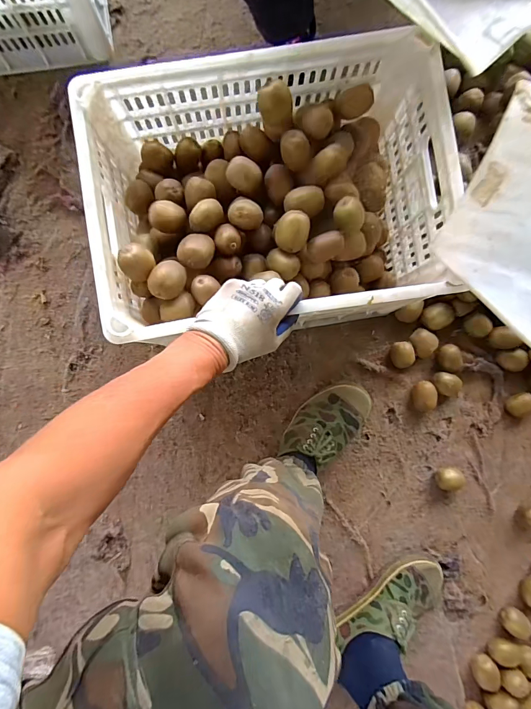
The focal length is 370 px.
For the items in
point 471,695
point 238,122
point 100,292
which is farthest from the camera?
point 471,695

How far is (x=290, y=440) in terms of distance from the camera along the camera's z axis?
66.1 cm

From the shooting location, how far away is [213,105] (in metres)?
0.53

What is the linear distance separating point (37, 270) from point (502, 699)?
1.20 m

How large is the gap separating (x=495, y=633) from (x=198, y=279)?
86.7cm

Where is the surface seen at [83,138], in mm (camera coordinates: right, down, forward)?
(-232, -275, 458)

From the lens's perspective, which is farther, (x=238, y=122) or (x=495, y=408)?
(x=495, y=408)

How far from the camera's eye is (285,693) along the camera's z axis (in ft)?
0.66

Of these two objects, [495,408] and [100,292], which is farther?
[495,408]

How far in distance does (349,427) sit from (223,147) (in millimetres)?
530

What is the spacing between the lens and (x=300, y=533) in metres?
0.29

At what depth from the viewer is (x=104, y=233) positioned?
1.556 ft

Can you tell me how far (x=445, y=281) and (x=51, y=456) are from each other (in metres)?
0.46

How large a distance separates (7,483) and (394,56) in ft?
2.14

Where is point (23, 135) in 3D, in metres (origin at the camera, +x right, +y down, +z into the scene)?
(-0.476, -0.429, 0.701)

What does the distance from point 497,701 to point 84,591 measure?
806mm

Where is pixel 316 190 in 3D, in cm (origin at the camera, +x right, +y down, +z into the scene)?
(7.4, -24.1, 54.1)

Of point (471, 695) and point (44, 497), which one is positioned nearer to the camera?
point (44, 497)

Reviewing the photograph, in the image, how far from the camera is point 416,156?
21.16 inches

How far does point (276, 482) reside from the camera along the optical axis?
1.230 ft

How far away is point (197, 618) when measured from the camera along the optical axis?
0.708 feet

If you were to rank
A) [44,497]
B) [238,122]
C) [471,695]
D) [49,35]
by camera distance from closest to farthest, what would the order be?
[44,497] < [238,122] < [49,35] < [471,695]

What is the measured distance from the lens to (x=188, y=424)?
2.344ft
